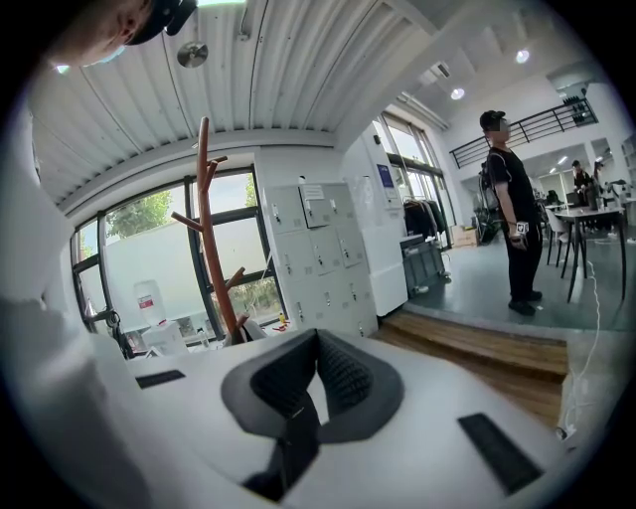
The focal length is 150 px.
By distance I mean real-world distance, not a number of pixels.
(1) How much is the distance from pixel (410, 133) to pixel (420, 153)?
Solution: 0.77 m
(2) How much is the distance from pixel (315, 311) to pixel (201, 267)?
Solution: 1.47 m
(3) How much is the distance from pixel (200, 344) to the rack seen at (207, 220)?
Solution: 2.00 m
(4) How much is the distance from pixel (399, 216) to pixel (277, 275)?
Solution: 2.33 m
(5) Depth reading at the rack seen at (207, 220)?
Solution: 0.34 m
(6) What depth does the camera see pixel (315, 311) at?
Solution: 1.36 m
(7) In terms of distance from the camera, by what margin does pixel (420, 153) exceed pixel (277, 275)?
Solution: 1.70 m
